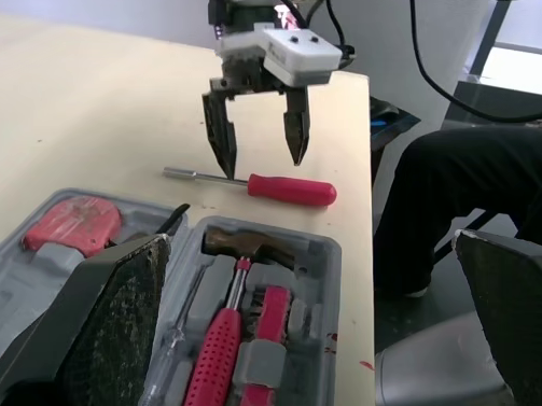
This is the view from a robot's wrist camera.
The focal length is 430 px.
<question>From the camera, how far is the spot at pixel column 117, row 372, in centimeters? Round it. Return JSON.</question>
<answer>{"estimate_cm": 7}</answer>
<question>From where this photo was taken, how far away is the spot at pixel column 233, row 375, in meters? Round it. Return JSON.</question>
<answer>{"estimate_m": 0.25}</answer>
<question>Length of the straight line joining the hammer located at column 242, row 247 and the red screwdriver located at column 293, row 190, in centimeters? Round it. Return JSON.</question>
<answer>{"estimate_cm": 10}</answer>
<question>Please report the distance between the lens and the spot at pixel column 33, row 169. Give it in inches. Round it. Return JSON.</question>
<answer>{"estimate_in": 16}</answer>
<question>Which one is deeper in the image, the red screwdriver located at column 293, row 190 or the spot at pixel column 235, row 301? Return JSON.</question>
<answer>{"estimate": "red screwdriver located at column 293, row 190"}</answer>
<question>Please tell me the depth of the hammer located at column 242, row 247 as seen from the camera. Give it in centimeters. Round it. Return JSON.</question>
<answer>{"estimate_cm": 32}</answer>
